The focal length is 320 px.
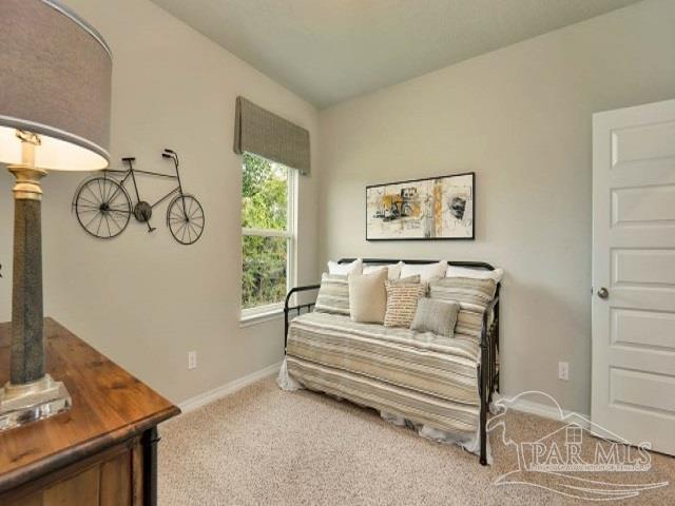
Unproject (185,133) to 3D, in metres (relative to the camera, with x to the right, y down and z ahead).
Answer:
(-1.07, -0.84, 2.24)

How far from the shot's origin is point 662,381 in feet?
5.88

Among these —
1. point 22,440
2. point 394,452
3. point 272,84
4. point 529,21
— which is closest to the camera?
point 22,440

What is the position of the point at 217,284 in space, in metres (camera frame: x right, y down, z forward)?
(-0.93, 0.24, 2.48)

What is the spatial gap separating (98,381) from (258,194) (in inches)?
87.9

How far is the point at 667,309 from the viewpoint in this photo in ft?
5.86

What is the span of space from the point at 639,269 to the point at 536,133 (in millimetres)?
1117

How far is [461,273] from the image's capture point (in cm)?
242

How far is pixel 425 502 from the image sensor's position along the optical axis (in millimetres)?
1451

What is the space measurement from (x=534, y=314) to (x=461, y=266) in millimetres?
609

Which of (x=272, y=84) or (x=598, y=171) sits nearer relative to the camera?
(x=598, y=171)

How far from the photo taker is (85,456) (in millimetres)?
575

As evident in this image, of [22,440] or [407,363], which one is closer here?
[22,440]

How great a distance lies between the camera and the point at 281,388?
2.57 metres

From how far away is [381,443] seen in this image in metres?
1.88

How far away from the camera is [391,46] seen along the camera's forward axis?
2426 millimetres

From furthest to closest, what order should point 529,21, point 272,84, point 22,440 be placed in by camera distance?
point 272,84 > point 529,21 > point 22,440

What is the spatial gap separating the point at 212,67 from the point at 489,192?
7.62 ft

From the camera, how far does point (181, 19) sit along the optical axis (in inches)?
85.6

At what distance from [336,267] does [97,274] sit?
1816 millimetres

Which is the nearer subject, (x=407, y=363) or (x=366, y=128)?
(x=407, y=363)

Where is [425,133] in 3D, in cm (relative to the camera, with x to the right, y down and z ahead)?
(78, -105, 280)

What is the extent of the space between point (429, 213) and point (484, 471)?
1.84 m
